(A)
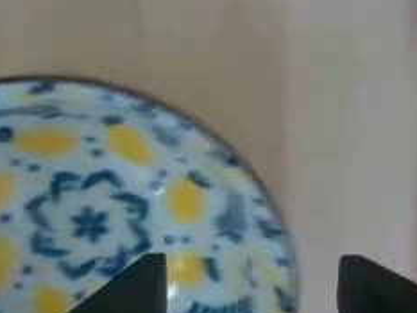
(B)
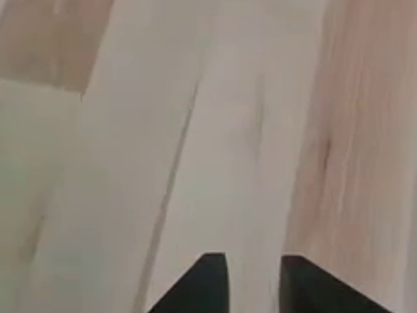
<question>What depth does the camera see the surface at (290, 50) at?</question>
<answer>about 23.4 cm</answer>
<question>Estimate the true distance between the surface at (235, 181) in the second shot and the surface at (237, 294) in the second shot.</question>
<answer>about 4.1 cm</answer>
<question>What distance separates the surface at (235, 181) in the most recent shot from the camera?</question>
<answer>about 21.5 cm</answer>
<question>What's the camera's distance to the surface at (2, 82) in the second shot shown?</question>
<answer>about 23.2 cm</answer>
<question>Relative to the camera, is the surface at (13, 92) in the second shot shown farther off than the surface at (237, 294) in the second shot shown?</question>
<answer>yes</answer>
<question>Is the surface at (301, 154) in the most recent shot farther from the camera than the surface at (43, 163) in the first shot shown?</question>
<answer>yes</answer>
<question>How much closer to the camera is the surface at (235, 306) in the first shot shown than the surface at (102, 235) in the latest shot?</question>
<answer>3.9 cm</answer>
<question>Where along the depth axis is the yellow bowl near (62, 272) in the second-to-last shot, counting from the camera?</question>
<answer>about 18.9 cm</answer>
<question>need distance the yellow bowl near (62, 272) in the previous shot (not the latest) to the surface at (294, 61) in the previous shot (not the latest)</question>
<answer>about 10.1 cm</answer>
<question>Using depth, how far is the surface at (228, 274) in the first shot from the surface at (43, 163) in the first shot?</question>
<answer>about 6.5 cm</answer>
